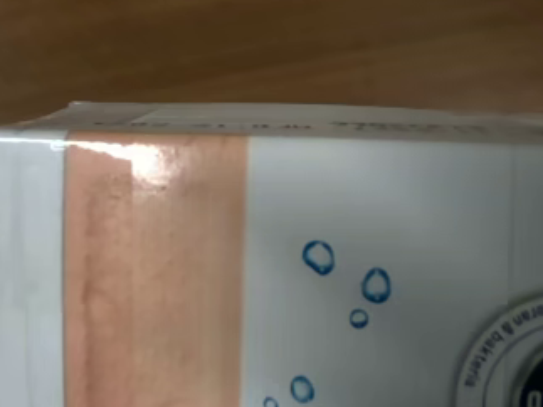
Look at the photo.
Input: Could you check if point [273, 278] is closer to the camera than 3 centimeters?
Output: No.
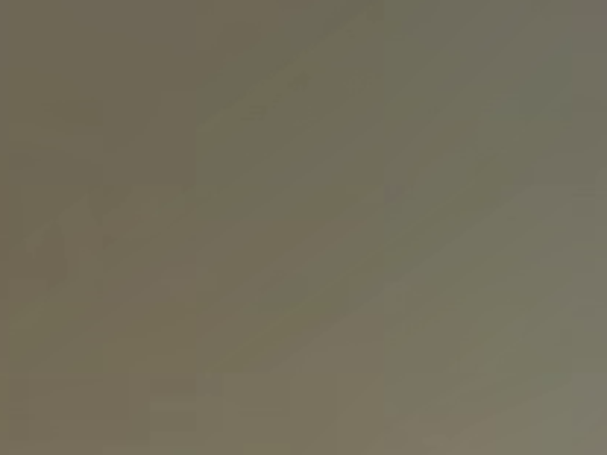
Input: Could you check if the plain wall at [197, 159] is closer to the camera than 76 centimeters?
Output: Yes.
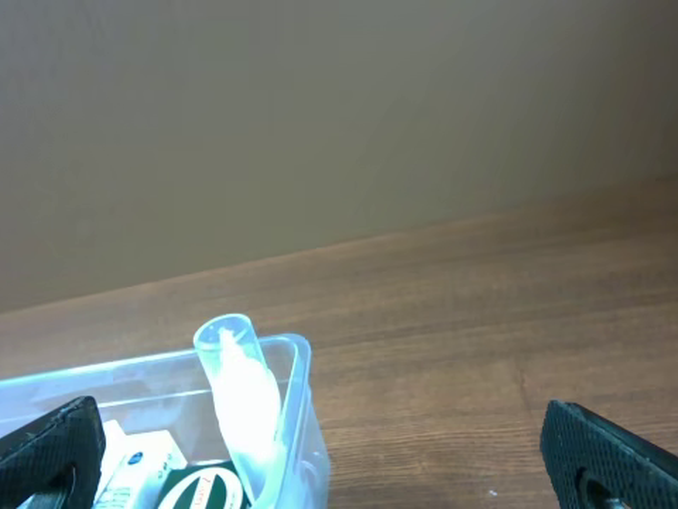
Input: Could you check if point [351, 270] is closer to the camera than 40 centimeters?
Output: No.
